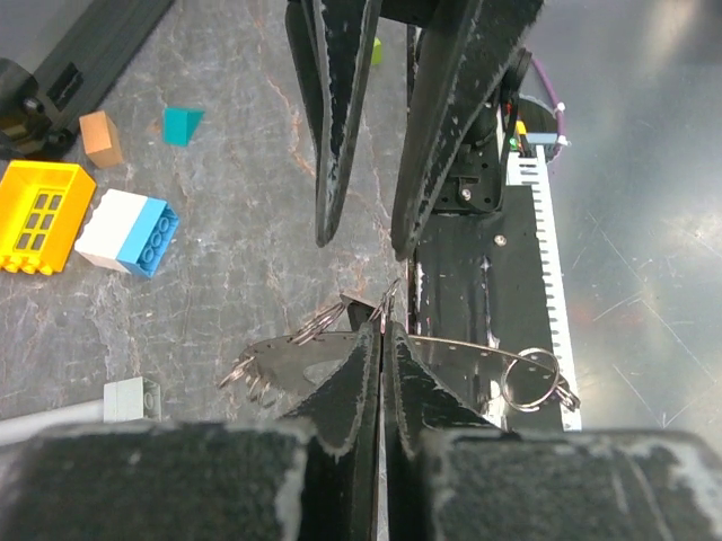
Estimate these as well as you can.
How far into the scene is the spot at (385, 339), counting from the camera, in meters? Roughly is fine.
0.13 m.
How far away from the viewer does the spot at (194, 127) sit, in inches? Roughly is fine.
20 in.
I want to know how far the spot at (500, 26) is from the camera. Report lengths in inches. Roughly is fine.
4 in.
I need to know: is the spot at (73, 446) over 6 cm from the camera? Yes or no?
No.
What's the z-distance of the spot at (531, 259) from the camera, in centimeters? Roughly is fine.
43 cm.
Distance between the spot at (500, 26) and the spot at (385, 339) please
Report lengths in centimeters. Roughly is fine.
8 cm.
